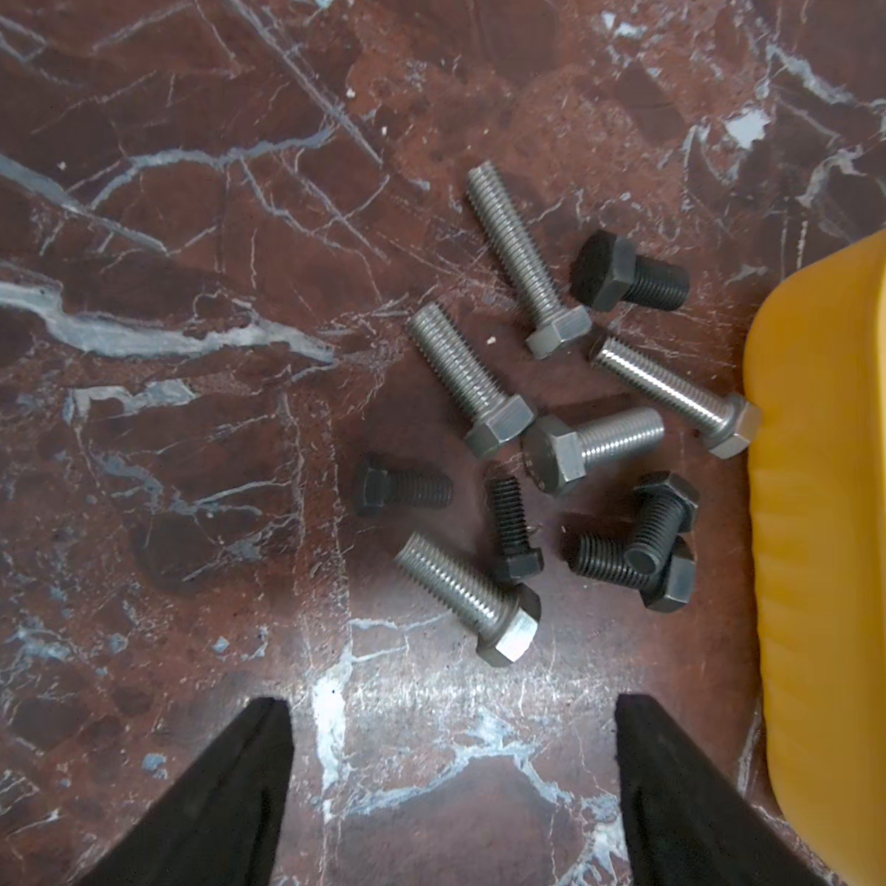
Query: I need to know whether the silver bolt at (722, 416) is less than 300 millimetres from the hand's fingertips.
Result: yep
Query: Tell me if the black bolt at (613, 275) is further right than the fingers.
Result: yep
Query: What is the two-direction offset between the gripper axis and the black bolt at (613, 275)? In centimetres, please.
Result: Shift 5.4 centimetres right and 5.9 centimetres up.
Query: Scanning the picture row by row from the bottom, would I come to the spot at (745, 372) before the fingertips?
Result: Nope.
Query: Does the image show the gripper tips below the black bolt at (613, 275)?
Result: Yep.
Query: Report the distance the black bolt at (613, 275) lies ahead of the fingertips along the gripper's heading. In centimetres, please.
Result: The black bolt at (613, 275): 11.0 centimetres.
